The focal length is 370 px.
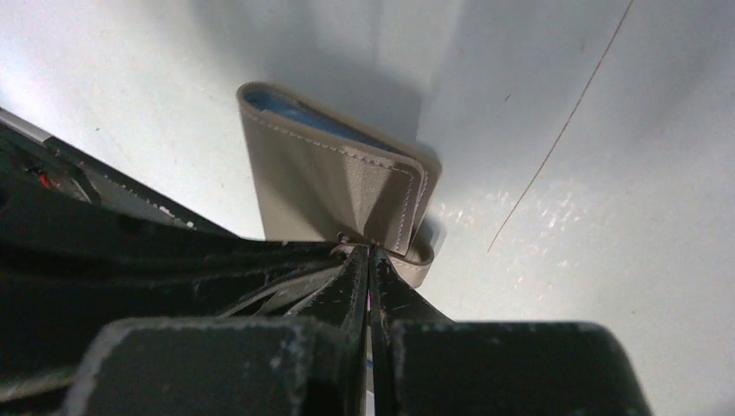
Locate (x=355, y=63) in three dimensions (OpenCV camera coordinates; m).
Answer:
(-0.005, -0.045, 0.115)

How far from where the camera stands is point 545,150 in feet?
0.34

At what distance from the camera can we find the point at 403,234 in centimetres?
13.9

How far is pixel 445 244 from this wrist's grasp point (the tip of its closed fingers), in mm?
31

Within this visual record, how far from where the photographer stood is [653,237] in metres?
0.10

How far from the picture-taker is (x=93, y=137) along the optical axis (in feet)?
0.88

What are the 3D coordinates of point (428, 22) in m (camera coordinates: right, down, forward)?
(0.015, -0.048, 0.096)

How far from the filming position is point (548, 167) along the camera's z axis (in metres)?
0.11

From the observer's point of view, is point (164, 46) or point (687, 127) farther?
point (164, 46)

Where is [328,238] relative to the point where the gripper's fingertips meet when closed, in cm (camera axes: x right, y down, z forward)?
(-1.7, -0.5, 0.8)

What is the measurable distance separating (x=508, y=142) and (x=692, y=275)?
0.214 ft

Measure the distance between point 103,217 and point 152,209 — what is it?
0.759 ft

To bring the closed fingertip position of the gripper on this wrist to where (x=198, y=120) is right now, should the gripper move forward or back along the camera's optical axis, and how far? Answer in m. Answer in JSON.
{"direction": "forward", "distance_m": 0.032}

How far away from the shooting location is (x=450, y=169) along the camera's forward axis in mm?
124

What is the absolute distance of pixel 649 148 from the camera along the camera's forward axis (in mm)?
89

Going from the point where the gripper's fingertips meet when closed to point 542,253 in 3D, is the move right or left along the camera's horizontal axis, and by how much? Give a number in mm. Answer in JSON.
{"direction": "right", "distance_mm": 60}

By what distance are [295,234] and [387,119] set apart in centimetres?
7.3

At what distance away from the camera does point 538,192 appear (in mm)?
113

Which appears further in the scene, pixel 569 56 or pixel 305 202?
pixel 305 202

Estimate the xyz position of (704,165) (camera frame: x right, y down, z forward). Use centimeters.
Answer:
(7.8, -1.0, 8.6)

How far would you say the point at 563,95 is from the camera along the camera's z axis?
9.1cm

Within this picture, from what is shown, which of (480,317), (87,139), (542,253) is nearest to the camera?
(542,253)

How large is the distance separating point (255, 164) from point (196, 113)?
0.06 metres

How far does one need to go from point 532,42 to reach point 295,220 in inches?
4.38

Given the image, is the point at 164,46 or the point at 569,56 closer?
the point at 569,56

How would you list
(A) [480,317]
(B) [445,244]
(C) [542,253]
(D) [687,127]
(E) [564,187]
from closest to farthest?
(D) [687,127]
(E) [564,187]
(C) [542,253]
(B) [445,244]
(A) [480,317]
